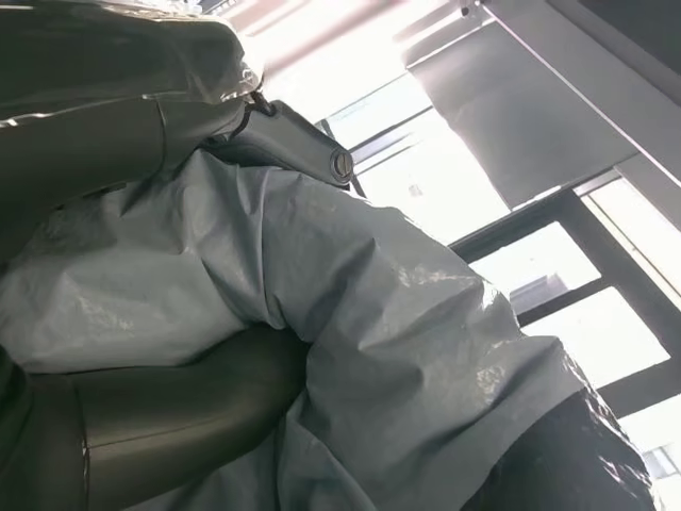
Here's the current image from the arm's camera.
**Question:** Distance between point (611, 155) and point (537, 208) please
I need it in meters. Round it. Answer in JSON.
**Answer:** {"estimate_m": 0.53}

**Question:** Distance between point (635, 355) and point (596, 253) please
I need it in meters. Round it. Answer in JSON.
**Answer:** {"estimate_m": 0.59}

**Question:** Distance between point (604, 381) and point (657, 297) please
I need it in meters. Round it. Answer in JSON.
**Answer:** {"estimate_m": 0.52}

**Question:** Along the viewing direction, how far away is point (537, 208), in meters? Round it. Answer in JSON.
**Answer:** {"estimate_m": 2.97}

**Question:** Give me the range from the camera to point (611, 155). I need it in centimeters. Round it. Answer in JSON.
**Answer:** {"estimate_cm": 291}

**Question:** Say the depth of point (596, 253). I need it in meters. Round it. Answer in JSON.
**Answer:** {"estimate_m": 2.73}

